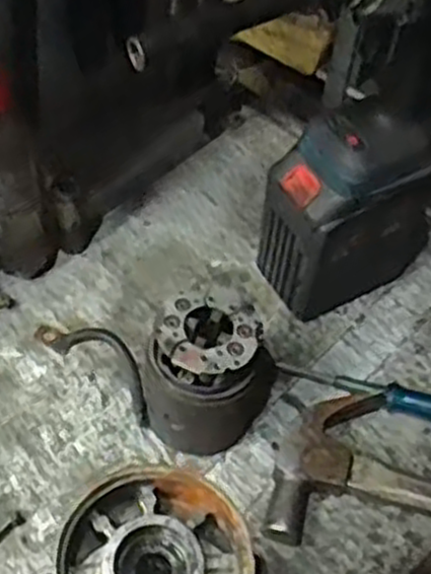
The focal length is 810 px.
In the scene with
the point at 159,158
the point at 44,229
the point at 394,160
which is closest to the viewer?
the point at 394,160

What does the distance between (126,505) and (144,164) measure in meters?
0.46

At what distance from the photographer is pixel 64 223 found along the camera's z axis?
696 mm

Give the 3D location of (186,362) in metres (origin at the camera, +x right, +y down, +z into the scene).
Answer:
(-0.020, 0.049, 0.526)

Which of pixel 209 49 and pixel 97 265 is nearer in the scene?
pixel 97 265

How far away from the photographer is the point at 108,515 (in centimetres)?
34.8

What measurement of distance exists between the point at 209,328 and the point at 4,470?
0.634ft

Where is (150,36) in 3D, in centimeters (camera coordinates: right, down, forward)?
(-5.8, -22.1, 71.7)

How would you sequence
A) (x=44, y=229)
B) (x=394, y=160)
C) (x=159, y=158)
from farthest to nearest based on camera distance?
1. (x=159, y=158)
2. (x=44, y=229)
3. (x=394, y=160)

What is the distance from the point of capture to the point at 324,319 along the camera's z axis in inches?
27.48

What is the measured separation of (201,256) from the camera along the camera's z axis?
0.73m

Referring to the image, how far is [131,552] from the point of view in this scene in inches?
13.27

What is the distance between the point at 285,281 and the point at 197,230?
0.375 ft

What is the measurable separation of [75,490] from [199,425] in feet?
0.34

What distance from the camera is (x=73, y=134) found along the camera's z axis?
0.68 meters

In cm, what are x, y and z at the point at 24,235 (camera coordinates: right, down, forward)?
(-15.9, -4.2, 66.6)

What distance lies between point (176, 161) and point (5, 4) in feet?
0.84

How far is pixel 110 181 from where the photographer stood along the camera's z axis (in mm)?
734

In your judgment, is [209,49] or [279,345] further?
[209,49]

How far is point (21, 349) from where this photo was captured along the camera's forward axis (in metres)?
0.66

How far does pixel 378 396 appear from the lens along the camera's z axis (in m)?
0.64

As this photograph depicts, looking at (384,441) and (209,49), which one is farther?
(209,49)

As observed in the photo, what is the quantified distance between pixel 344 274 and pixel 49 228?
25.0 cm
